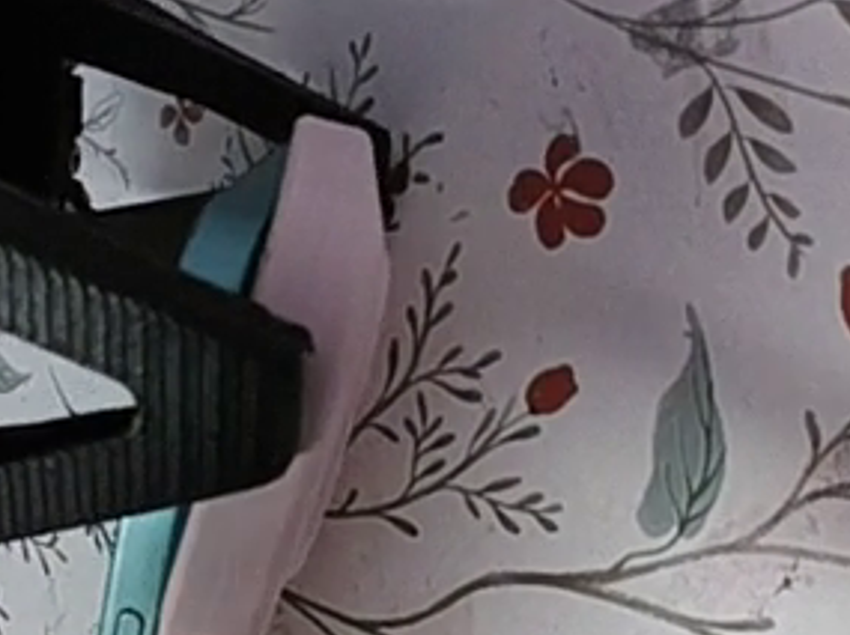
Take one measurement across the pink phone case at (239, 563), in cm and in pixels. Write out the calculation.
Physical size ≈ 1.2 cm
Edge pixels: (179, 546), (288, 578)
Size in pixels = sqrt((288 - 179)^2 + (578 - 546)^2) = 114 px
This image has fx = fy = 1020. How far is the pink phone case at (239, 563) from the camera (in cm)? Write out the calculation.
Distance = focal length * physical size / size in pixels = 1020 * 1.2 / 114 = 10.7 cm
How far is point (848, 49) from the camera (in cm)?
11.4
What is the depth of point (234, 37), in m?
0.199
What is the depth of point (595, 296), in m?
0.142
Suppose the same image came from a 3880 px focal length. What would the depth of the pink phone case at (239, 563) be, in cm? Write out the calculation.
Distance = focal length * physical size / size in pixels = 3880 * 1.2 / 114 = 40.8 cm
